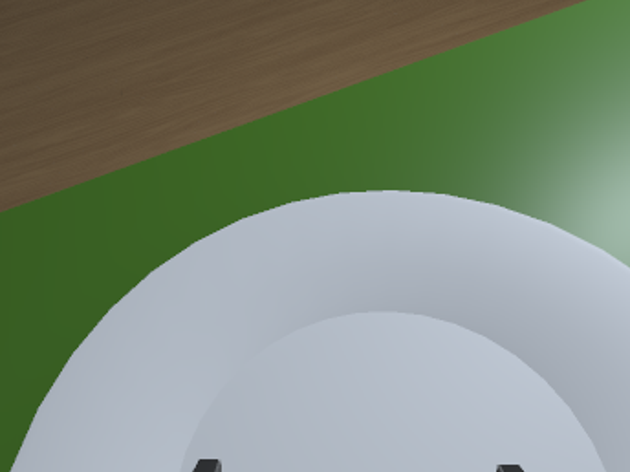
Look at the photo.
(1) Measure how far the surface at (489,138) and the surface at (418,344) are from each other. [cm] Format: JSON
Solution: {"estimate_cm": 12.1}
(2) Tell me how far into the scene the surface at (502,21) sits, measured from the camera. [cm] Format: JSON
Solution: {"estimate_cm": 156.0}
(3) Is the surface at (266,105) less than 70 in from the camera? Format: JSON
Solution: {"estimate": true}
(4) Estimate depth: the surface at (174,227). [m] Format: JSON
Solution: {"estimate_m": 0.242}
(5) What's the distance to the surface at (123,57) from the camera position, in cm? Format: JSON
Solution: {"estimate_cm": 159.1}
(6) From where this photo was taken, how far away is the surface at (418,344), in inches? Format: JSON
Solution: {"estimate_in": 7.6}
